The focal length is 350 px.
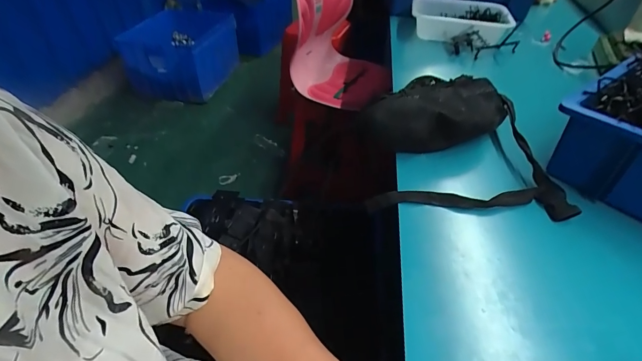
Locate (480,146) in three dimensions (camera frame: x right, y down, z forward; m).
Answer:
(0.263, -0.057, 0.578)

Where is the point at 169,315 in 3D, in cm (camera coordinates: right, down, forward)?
(-12.0, 10.7, 27.9)

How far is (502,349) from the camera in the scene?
0.327m

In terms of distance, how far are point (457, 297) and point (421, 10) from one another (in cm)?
92.0

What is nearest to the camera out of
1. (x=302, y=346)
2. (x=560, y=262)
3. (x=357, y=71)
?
(x=302, y=346)

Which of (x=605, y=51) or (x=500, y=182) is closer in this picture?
(x=500, y=182)

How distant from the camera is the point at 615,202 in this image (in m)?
0.455

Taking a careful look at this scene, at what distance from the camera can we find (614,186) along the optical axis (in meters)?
0.448

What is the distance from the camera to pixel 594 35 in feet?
2.987

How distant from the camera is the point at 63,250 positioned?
18.9cm

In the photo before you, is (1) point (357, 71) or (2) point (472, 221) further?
(1) point (357, 71)

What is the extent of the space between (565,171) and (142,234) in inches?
21.97

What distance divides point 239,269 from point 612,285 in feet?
1.317

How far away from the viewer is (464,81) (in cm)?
62.8

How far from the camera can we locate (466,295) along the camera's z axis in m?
0.368

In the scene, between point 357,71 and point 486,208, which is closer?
point 486,208

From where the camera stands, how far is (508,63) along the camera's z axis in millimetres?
972

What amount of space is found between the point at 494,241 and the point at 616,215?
18.6 cm

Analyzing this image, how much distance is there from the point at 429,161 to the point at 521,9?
2.728ft

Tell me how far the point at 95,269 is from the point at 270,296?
14.0 centimetres

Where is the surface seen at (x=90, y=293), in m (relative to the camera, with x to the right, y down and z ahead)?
(-0.132, 0.065, 0.201)

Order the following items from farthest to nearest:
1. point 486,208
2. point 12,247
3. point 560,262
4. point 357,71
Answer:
1. point 357,71
2. point 486,208
3. point 560,262
4. point 12,247

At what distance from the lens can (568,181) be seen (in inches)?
20.62
